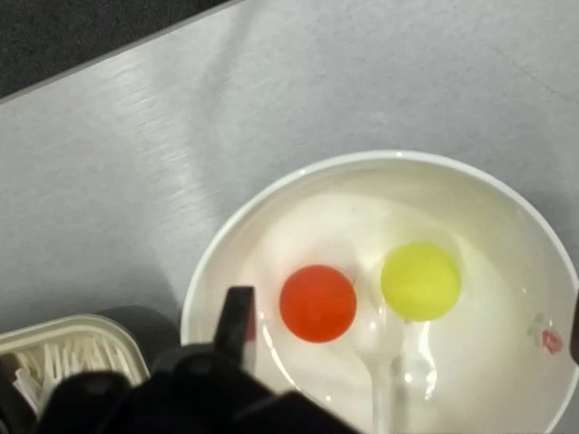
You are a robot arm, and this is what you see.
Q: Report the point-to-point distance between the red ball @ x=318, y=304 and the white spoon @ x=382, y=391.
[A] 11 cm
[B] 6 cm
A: [B]
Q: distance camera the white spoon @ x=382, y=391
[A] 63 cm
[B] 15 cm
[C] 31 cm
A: [C]
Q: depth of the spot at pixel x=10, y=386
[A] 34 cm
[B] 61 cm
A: [A]
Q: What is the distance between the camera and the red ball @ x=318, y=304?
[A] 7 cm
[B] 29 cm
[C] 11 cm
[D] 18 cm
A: [B]
